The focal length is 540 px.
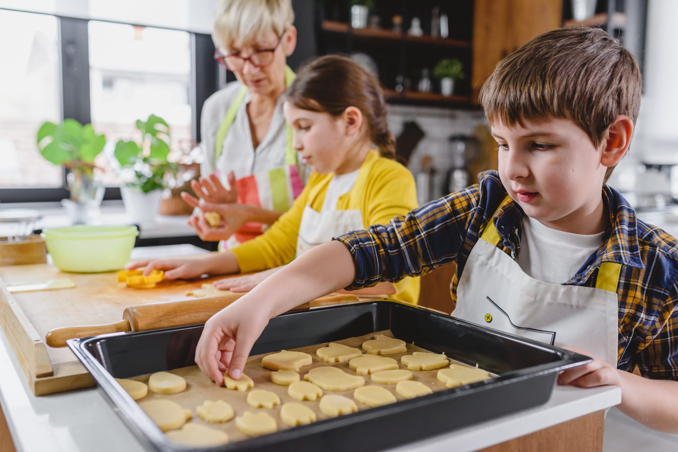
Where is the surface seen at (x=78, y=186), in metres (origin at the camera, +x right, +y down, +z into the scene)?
(-1.17, -0.18, 2.40)

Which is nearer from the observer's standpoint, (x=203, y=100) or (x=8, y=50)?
(x=8, y=50)

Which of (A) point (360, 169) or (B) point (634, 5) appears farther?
(B) point (634, 5)

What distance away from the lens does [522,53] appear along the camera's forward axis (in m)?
0.82

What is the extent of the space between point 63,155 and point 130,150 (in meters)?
0.28

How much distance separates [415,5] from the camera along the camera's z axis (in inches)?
145

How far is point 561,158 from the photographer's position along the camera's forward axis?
74cm

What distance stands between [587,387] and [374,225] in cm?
45

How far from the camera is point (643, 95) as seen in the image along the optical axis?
301cm

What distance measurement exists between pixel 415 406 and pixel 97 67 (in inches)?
118

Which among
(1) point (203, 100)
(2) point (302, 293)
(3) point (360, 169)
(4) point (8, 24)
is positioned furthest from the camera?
(1) point (203, 100)

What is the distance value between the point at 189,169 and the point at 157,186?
257 millimetres

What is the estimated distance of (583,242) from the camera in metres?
0.87

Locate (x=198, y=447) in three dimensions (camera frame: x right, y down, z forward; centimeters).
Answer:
(-11, 17, 41)

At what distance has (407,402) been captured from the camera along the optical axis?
0.47 metres

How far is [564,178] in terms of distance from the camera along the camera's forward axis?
0.74m

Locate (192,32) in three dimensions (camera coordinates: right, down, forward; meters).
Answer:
(-0.82, -1.09, 3.01)

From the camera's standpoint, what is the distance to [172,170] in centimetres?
257

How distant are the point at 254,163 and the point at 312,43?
163 centimetres

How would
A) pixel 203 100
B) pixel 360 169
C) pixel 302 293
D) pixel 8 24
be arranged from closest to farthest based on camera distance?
pixel 302 293, pixel 360 169, pixel 8 24, pixel 203 100

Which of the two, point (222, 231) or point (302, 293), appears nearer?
point (302, 293)

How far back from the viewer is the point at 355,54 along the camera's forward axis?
3432mm

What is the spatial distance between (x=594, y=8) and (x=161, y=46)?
243 cm
